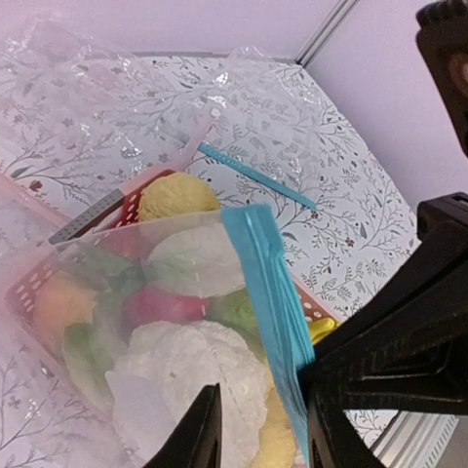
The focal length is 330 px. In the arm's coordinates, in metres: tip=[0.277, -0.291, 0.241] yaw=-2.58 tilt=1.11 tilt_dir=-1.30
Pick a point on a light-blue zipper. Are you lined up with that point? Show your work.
Light-blue zipper: pixel (285, 358)
Where the gripper would land, going straight down: (177, 405)
Error right in the image: about 0.001 m
Error up in the image: about 0.011 m
Image right, in the arm's axes = (cos(yaw), sin(yaw)) = (cos(-2.58), sin(-2.58)) = (-0.846, -0.533)
Image up, in the arm's axes = (-sin(yaw), cos(yaw)) = (0.533, -0.846)
Move = error right * image right + error up * image up = 0.001 * (-0.846, -0.533) + 0.011 * (0.533, -0.846) = (0.005, -0.010) m
Goal = tip + move = (0.277, -0.291) + (0.005, -0.010) = (0.282, -0.301) m
Distance to move = sqrt(0.005^2 + (-0.010)^2) = 0.011 m
Lined up (within 0.02 m)? 0.011 < 0.02, so yes
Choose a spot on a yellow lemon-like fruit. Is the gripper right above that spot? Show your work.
Yellow lemon-like fruit: pixel (176, 194)
Where the gripper would land, going straight down: (177, 405)
Error right in the image: about -0.014 m
Error up in the image: about 0.159 m
Image right, in the arm's axes = (cos(yaw), sin(yaw)) = (cos(-2.58), sin(-2.58)) = (-0.846, -0.533)
Image up, in the arm's axes = (-sin(yaw), cos(yaw)) = (0.533, -0.846)
Move = error right * image right + error up * image up = -0.014 * (-0.846, -0.533) + 0.159 * (0.533, -0.846) = (0.097, -0.127) m
Goal = tip + move = (0.277, -0.291) + (0.097, -0.127) = (0.374, -0.418) m
Distance to move = sqrt(0.097^2 + (-0.127)^2) = 0.160 m
Lined up (within 0.02 m)? 0.160 >= 0.02, so no
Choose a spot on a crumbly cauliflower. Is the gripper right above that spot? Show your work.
Crumbly cauliflower: pixel (183, 358)
Where the gripper would land, going straight down: (177, 405)
Error right in the image: about 0.003 m
Error up in the image: about 0.029 m
Image right, in the arm's axes = (cos(yaw), sin(yaw)) = (cos(-2.58), sin(-2.58)) = (-0.846, -0.533)
Image up, in the arm's axes = (-sin(yaw), cos(yaw)) = (0.533, -0.846)
Move = error right * image right + error up * image up = 0.003 * (-0.846, -0.533) + 0.029 * (0.533, -0.846) = (0.013, -0.026) m
Goal = tip + move = (0.277, -0.291) + (0.013, -0.026) = (0.290, -0.317) m
Distance to move = sqrt(0.013^2 + (-0.026)^2) = 0.029 m
Lined up (within 0.02 m)? 0.029 >= 0.02, so no
